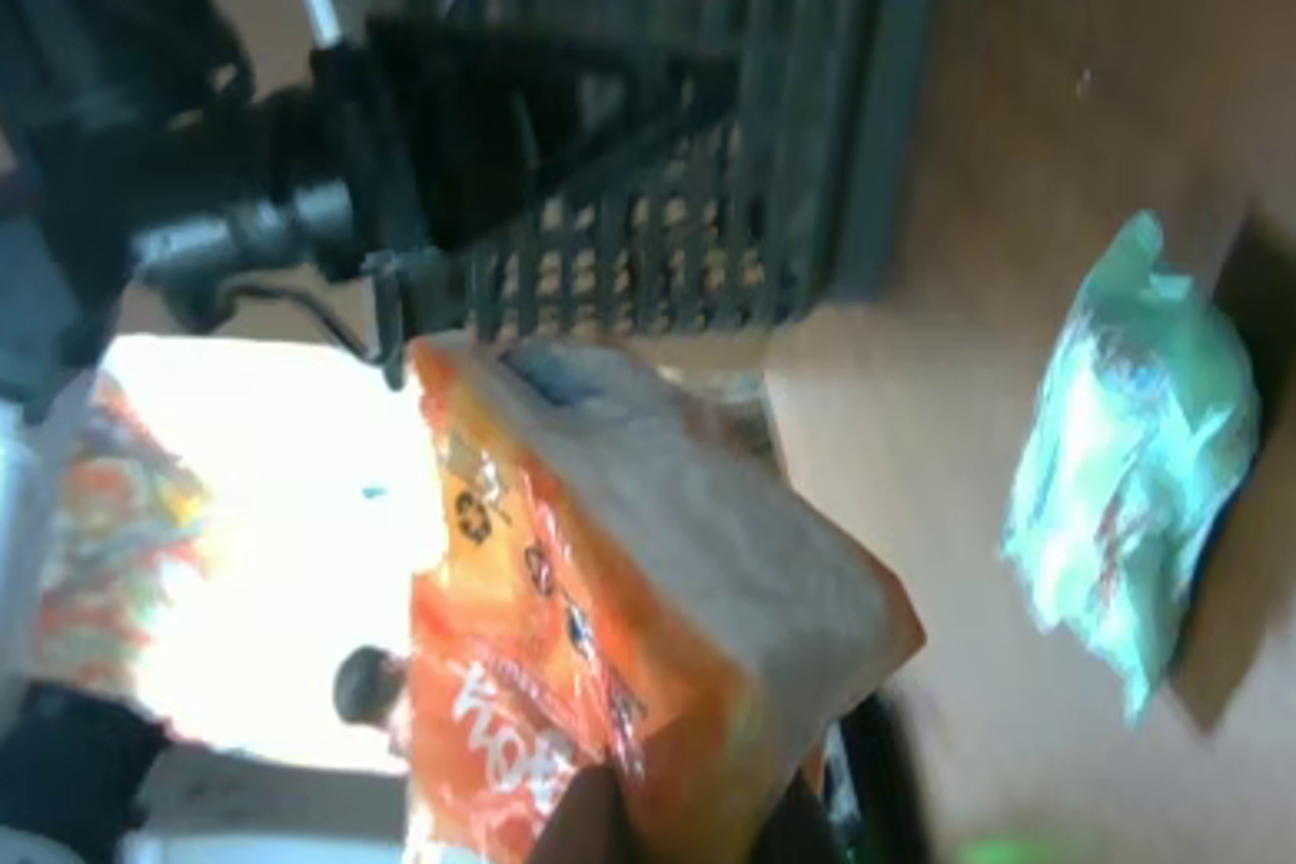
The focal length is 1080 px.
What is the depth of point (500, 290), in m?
0.595
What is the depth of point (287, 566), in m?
3.040
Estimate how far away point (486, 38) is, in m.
0.285
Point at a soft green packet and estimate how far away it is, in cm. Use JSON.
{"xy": [1141, 446], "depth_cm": 27.5}
